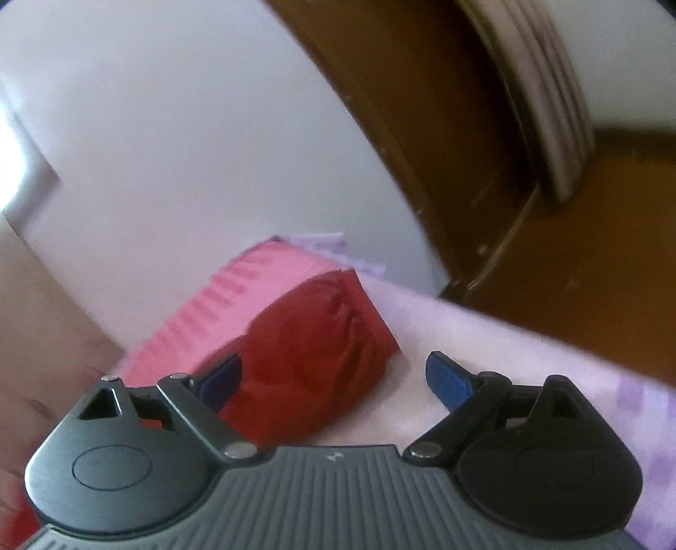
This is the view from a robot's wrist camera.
Operator: Which object, pixel 131,121 or pixel 481,39, has more distance to the camera?
Robot: Pixel 481,39
Operator: Length of the straight line joining pixel 366,184 and pixel 500,90?
Robot: 610 millimeters
Operator: Does pixel 350,90 appear closer to the camera than pixel 549,164 in this picture? Answer yes or no.
Robot: Yes
Operator: What's the z-distance of pixel 500,90 from the camera?
Robot: 744 millimeters
Operator: How far would I have to move to get from pixel 350,90 to pixel 108,122 in a straight line?
Robot: 468 millimeters
Operator: Give the depth of pixel 366,184 relative to the camera.
Robot: 633 millimeters
